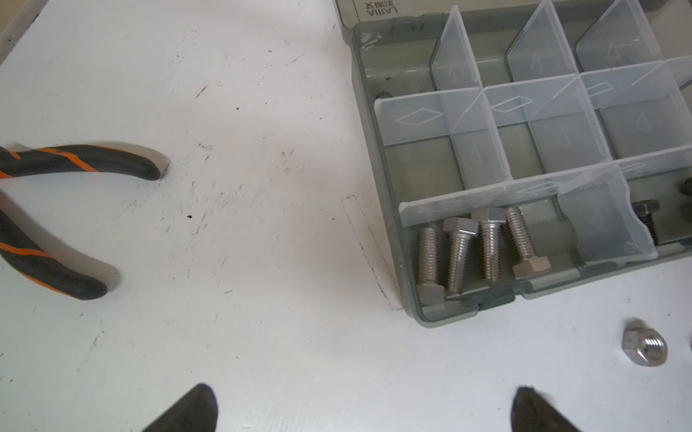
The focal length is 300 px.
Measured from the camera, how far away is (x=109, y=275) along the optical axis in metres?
0.212

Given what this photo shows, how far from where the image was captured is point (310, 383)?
0.644ft

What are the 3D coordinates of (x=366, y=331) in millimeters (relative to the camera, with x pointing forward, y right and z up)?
(206, 15, -77)

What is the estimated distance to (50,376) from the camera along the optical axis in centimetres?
19.5

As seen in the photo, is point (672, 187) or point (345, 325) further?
point (672, 187)

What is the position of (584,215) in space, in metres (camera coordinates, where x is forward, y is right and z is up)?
(0.210, 0.177, 0.000)

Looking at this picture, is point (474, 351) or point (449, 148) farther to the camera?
point (449, 148)

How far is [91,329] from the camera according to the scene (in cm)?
20.2

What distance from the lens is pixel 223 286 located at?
212 mm

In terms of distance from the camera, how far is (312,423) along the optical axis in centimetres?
19.0

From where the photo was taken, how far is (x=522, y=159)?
0.244 metres

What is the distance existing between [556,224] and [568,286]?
0.247ft

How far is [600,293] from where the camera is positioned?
0.715 feet

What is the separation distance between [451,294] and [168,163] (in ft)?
0.742

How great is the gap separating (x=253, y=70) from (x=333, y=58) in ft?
0.221

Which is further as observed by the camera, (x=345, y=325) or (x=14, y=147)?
(x=14, y=147)

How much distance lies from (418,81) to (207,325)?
0.797 feet

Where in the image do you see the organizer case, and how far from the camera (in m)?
[446, 313], 0.166 m
